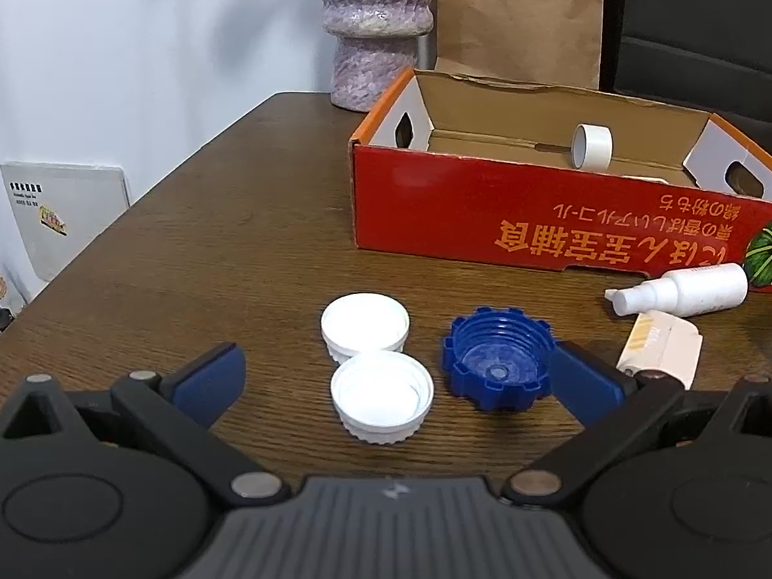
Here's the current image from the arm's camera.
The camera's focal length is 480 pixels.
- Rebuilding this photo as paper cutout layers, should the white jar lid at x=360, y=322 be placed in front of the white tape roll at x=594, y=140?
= yes
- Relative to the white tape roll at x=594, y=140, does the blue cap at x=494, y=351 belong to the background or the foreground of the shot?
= the foreground
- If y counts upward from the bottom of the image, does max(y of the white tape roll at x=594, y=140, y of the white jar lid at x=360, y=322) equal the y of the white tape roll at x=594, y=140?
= yes
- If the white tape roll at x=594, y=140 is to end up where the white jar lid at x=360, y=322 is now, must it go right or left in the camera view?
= left
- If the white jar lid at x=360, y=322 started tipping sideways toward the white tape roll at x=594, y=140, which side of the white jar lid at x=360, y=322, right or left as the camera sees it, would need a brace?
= right
